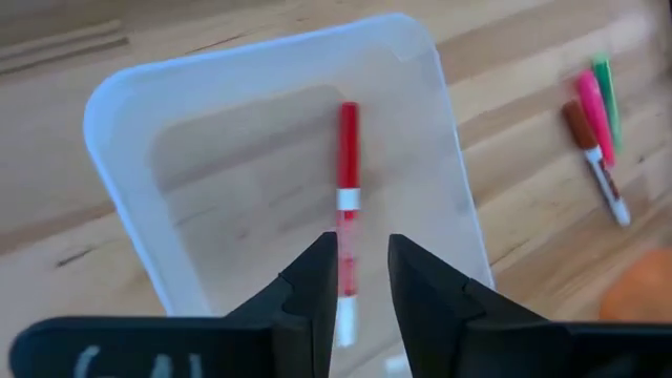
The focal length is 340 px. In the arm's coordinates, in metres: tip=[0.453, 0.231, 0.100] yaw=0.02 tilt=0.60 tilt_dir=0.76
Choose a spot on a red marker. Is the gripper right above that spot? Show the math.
Red marker: pixel (348, 200)
Going straight down, the gripper lands at: (294, 235)
Offset right in the picture ≈ 0.028 m
Offset up in the picture ≈ 0.018 m
Picture right, in the arm's axes = (cos(yaw), sin(yaw)) = (cos(0.02), sin(0.02)) = (1.000, 0.020)
Picture up, in the arm's axes = (-sin(yaw), cos(yaw)) = (-0.020, 1.000)
Move = offset right · picture right + offset up · picture up = 0.028 · (1.000, 0.020) + 0.018 · (-0.020, 1.000) = (0.028, 0.019) m
New position = tip + move = (0.453, 0.231) + (0.028, 0.019) = (0.481, 0.250) m
Distance to move = √(0.028² + 0.019²) = 0.034 m
Lined up (within 0.02 m)? 0.034 ≥ 0.02, so no
